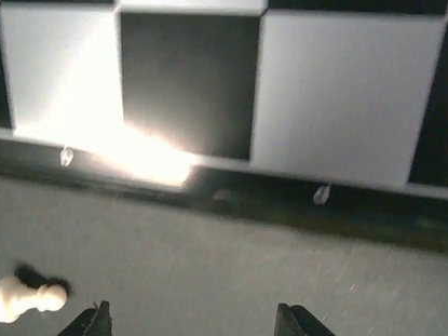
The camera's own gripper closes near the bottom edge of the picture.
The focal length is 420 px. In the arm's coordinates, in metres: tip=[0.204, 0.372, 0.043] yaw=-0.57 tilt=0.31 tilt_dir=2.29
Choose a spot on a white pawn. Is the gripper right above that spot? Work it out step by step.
White pawn: at (14, 298)
Where the gripper would land: (225, 257)
Error right in the picture ≈ -0.077 m
Error up in the picture ≈ -0.029 m
Picture right, in the arm's axes = (cos(yaw), sin(yaw)) = (cos(-0.57), sin(-0.57)) = (0.842, -0.540)
Picture up, in the arm's axes = (-sin(yaw), cos(yaw)) = (0.540, 0.842)
Move = error right * picture right + error up * picture up = -0.077 * (0.842, -0.540) + (-0.029) * (0.540, 0.842) = (-0.080, 0.017) m
Goal = tip + move = (0.204, 0.372) + (-0.080, 0.017) = (0.124, 0.389) m
Distance to move = sqrt((-0.080)^2 + 0.017^2) = 0.082 m
Lined up (within 0.02 m)? 0.082 >= 0.02, so no
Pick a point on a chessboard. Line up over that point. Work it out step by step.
Chessboard: at (326, 53)
Where the gripper would land: (225, 257)
Error right in the picture ≈ 0.023 m
Error up in the picture ≈ 0.059 m
Picture right, in the arm's axes = (cos(yaw), sin(yaw)) = (cos(-0.57), sin(-0.57)) = (0.842, -0.540)
Picture up, in the arm's axes = (-sin(yaw), cos(yaw)) = (0.540, 0.842)
Move = error right * picture right + error up * picture up = 0.023 * (0.842, -0.540) + 0.059 * (0.540, 0.842) = (0.051, 0.037) m
Goal = tip + move = (0.204, 0.372) + (0.051, 0.037) = (0.255, 0.409) m
Distance to move = sqrt(0.051^2 + 0.037^2) = 0.063 m
Lined up to begin with (within 0.02 m)? 0.063 >= 0.02, so no
